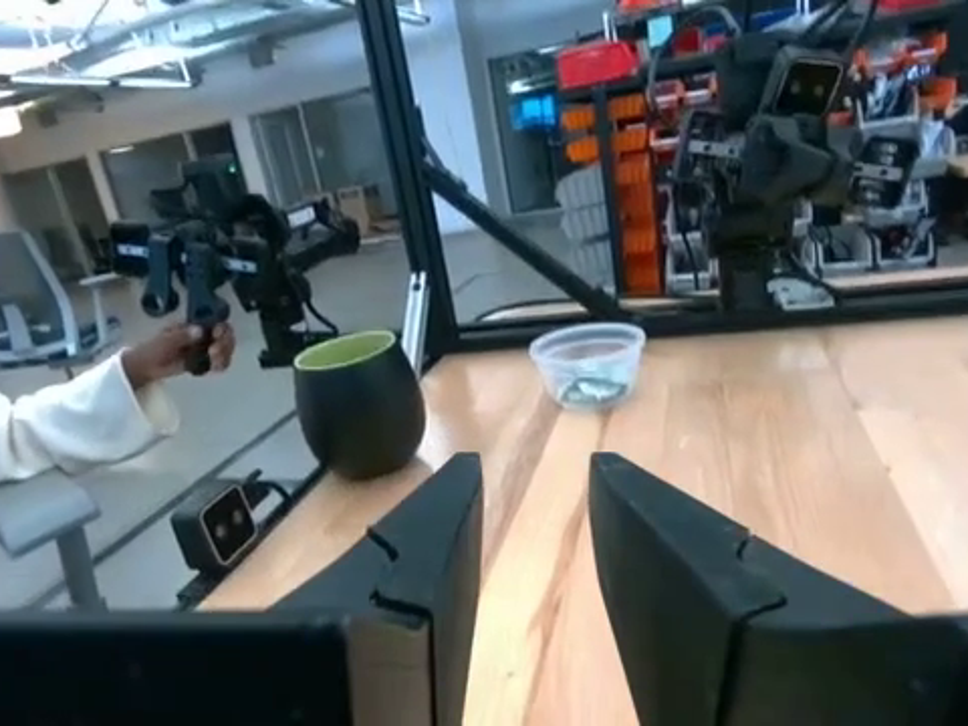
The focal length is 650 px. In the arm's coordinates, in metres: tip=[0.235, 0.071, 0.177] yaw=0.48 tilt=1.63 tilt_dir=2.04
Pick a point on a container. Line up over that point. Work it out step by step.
Container: at (355, 402)
Spot straight below the gripper: below the image
Gap right in the image ≈ -0.118 m
Gap up in the image ≈ 0.363 m
Image right, in the arm's axes = (cos(yaw), sin(yaw)) = (cos(0.48), sin(0.48)) = (0.887, 0.462)
Image up, in the arm's axes = (-sin(yaw), cos(yaw)) = (-0.462, 0.887)
Move = gap right * image right + gap up * image up = -0.118 * (0.887, 0.462) + 0.363 * (-0.462, 0.887) = (-0.272, 0.267) m
Goal = tip + move = (0.235, 0.071) + (-0.272, 0.267) = (-0.037, 0.338) m
Length of the move = sqrt((-0.272)^2 + 0.267^2) = 0.381 m
Lined up to begin with (within 0.02 m)? 0.381 >= 0.02, so no
